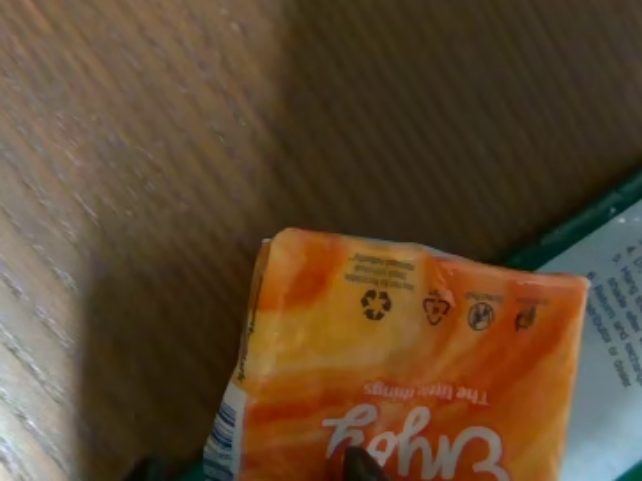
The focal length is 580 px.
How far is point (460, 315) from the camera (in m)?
0.087
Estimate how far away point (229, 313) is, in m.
0.110
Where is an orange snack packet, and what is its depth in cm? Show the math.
Location: (411, 343)
Edge pixels: (220, 413), (557, 469)
Span in the image = sqrt((557 - 220)^2 + (469 - 413)^2) = 342 px
Real span: about 5.4 cm
Depth = focal length * real span / span in the image = 580 * 5.4 / 342 = 9.2 cm
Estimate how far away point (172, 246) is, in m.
0.106
